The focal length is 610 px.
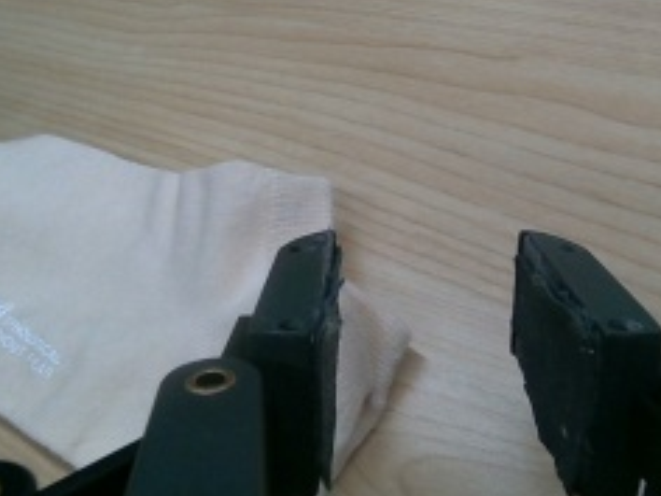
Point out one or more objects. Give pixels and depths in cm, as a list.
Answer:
- sock [68,278]: 18.0 cm

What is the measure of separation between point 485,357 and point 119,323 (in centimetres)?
9.6

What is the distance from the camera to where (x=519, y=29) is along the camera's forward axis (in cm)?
19.7

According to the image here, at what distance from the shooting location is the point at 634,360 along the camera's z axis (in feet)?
0.222

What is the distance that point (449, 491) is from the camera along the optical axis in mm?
124

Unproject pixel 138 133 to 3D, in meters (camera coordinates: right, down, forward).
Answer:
(-0.069, -0.042, 0.226)

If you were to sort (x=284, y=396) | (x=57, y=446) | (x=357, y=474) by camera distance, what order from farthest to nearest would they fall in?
1. (x=57, y=446)
2. (x=357, y=474)
3. (x=284, y=396)

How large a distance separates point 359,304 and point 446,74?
90mm

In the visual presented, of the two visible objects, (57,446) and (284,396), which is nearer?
(284,396)

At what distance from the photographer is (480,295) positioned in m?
0.147

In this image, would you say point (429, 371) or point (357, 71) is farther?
point (357, 71)

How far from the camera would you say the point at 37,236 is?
0.192 metres

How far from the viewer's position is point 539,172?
0.531 feet

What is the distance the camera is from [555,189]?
0.157 metres

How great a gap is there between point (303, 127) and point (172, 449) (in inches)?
6.05

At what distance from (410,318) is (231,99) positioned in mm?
115

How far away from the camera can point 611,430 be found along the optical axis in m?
0.071

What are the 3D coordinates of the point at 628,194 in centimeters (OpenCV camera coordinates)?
(7.6, -1.4, 15.0)
